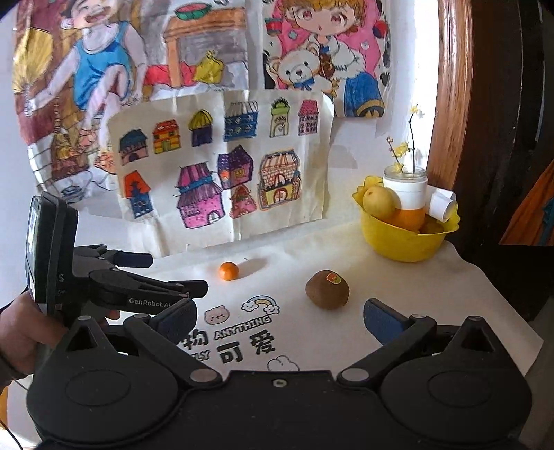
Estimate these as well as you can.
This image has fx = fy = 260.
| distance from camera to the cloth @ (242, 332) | 35 centimeters |
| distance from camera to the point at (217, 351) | 32 centimeters |
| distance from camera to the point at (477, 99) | 34 centimeters |
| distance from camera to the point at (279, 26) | 30 centimeters |
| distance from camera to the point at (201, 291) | 25 centimeters |
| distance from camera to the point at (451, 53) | 31 centimeters |
